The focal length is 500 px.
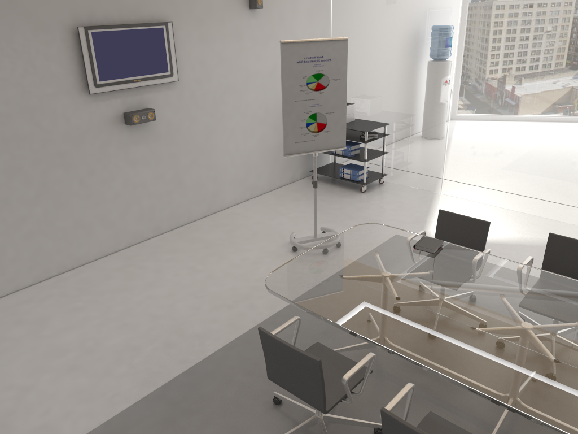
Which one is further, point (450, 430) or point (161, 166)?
point (161, 166)

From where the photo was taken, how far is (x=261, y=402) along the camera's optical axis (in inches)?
129

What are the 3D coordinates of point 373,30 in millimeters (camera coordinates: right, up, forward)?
(1120, 2460, 6601)

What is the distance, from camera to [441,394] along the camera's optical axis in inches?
129

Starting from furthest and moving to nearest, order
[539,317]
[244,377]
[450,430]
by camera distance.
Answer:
[244,377] > [539,317] > [450,430]

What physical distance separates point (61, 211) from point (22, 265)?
60cm

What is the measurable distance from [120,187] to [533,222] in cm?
461

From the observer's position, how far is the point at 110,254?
528 centimetres

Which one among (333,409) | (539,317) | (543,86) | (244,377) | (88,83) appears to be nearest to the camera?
(539,317)

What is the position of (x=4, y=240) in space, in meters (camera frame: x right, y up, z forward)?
(-2.53, -0.21, 4.46)

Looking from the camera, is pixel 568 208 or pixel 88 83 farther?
pixel 568 208

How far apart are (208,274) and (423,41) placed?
3.90 metres

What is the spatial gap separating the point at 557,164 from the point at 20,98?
18.0ft

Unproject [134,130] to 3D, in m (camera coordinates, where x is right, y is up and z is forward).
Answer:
(-1.59, 0.88, 5.14)

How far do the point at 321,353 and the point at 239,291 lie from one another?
5.36ft

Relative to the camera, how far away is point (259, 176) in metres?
6.72

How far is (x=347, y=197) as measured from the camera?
6653 millimetres

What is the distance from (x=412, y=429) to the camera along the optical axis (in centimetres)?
202

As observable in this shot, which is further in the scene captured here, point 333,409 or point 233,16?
point 233,16

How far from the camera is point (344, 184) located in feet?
23.4

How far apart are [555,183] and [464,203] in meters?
1.07

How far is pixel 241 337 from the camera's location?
391 centimetres

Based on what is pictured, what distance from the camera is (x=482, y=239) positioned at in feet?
12.8
